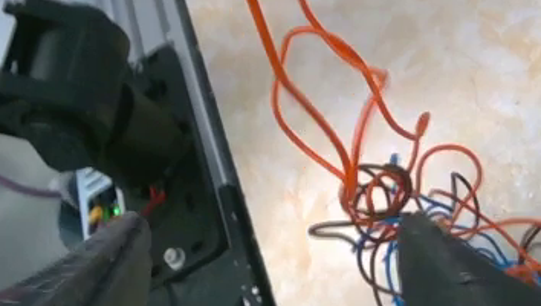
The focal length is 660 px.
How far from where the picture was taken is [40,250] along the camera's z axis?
52.8 cm

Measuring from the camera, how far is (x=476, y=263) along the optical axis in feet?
0.354

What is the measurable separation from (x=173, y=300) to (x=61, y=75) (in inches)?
6.34

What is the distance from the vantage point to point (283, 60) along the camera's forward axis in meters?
0.476

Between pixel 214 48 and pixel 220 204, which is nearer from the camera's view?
pixel 220 204

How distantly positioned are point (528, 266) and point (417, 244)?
0.744ft

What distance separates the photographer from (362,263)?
0.377 meters

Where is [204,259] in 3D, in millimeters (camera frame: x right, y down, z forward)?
(-42, 68, 432)

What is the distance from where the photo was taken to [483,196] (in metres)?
0.354

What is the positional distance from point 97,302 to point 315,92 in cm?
35.5

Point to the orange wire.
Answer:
(257, 23)

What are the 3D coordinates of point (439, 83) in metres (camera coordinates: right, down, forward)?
(0.103, -0.042, 0.398)

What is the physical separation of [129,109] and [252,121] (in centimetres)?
8.7

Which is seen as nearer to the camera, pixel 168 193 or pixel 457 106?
pixel 457 106

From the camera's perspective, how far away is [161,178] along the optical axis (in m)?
0.471

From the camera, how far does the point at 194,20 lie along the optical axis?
1.808 ft

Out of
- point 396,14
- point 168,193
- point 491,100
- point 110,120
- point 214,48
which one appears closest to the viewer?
point 491,100

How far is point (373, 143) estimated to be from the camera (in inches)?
16.03
